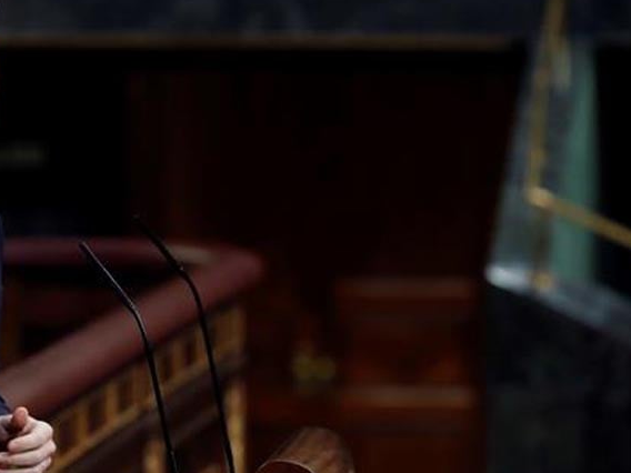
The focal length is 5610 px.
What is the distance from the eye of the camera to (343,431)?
73.7 feet

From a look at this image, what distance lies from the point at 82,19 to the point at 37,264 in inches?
198

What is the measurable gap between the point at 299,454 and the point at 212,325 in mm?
7248

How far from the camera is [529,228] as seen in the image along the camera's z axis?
16072mm

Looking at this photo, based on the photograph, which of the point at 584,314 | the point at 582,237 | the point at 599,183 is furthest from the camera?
the point at 599,183

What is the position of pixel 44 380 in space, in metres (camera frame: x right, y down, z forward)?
(-0.48, 0.25, 9.87)

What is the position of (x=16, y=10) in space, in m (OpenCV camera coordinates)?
(-1.04, -0.78, 19.45)

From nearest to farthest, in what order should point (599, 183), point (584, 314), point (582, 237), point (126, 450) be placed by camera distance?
point (126, 450) → point (584, 314) → point (582, 237) → point (599, 183)

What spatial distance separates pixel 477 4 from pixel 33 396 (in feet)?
32.4

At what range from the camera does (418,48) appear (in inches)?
865

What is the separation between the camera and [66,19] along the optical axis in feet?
64.1

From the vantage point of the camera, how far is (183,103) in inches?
886

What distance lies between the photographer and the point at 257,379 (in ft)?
74.2

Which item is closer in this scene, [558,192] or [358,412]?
[558,192]

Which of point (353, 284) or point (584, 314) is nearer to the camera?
point (584, 314)

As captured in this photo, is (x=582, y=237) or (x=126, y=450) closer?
(x=126, y=450)

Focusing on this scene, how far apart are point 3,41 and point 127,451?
333 inches

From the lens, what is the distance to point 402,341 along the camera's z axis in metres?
22.3

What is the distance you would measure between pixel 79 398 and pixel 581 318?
479cm

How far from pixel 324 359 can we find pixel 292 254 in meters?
0.45

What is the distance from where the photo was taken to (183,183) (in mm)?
22575

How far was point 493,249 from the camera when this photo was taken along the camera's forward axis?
51.6 feet

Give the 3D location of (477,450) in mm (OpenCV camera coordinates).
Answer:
(644, 851, 22348)
